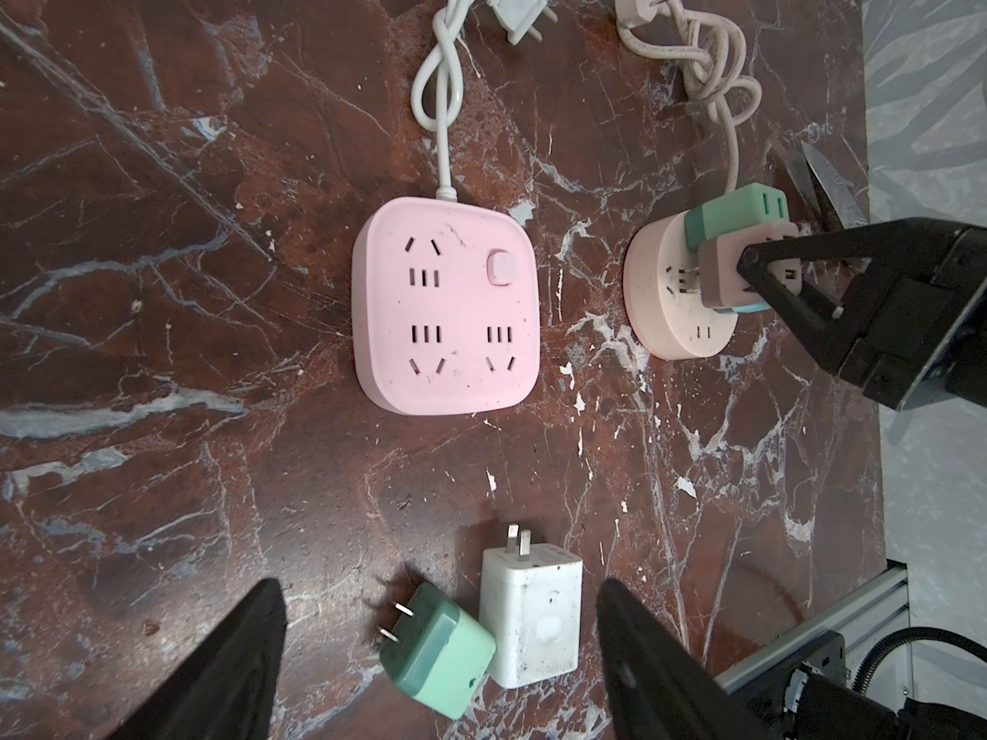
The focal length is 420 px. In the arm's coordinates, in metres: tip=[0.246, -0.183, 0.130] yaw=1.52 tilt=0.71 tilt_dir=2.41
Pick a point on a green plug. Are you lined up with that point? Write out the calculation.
Green plug: pixel (437, 653)
Going straight down, the gripper lands at: (320, 497)
Gap right in the picture ~ 0.051 m
Gap up in the picture ~ -0.070 m
Picture right, in the arm's axes = (cos(yaw), sin(yaw)) = (cos(1.52), sin(1.52)) = (0.051, 0.999)
Picture up, in the arm's axes = (-sin(yaw), cos(yaw)) = (-0.999, 0.051)
Move = gap right * picture right + gap up * picture up = 0.051 * (0.051, 0.999) + (-0.070) * (-0.999, 0.051) = (0.073, 0.047) m
Target = tip + move = (0.246, -0.183) + (0.073, 0.047) = (0.319, -0.136) m
Length of the move = sqrt(0.073**2 + 0.047**2) = 0.087 m
Lined up (within 0.02 m)? 0.087 >= 0.02, so no
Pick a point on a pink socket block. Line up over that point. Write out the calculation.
Pink socket block: pixel (445, 275)
Going straight down, the gripper lands at: (320, 497)
Gap right in the picture ~ 0.051 m
Gap up in the picture ~ 0.101 m
Picture right, in the arm's axes = (cos(yaw), sin(yaw)) = (cos(1.52), sin(1.52)) = (0.051, 0.999)
Picture up, in the arm's axes = (-sin(yaw), cos(yaw)) = (-0.999, 0.051)
Move = gap right * picture right + gap up * picture up = 0.051 * (0.051, 0.999) + 0.101 * (-0.999, 0.051) = (-0.098, 0.056) m
Target = tip + move = (0.246, -0.183) + (-0.098, 0.056) = (0.148, -0.127) m
Length of the move = sqrt((-0.098)**2 + 0.056**2) = 0.113 m
Lined up to begin with (within 0.02 m)? 0.113 >= 0.02, so no
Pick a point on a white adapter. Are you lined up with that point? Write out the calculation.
White adapter: pixel (532, 576)
Going straight down, the gripper lands at: (320, 497)
Gap right in the picture ~ 0.104 m
Gap up in the picture ~ -0.044 m
Picture right, in the arm's axes = (cos(yaw), sin(yaw)) = (cos(1.52), sin(1.52)) = (0.051, 0.999)
Picture up, in the arm's axes = (-sin(yaw), cos(yaw)) = (-0.999, 0.051)
Move = gap right * picture right + gap up * picture up = 0.104 * (0.051, 0.999) + (-0.044) * (-0.999, 0.051) = (0.049, 0.102) m
Target = tip + move = (0.246, -0.183) + (0.049, 0.102) = (0.295, -0.081) m
Length of the move = sqrt(0.049**2 + 0.102**2) = 0.113 m
Lined up (within 0.02 m)? 0.113 >= 0.02, so no
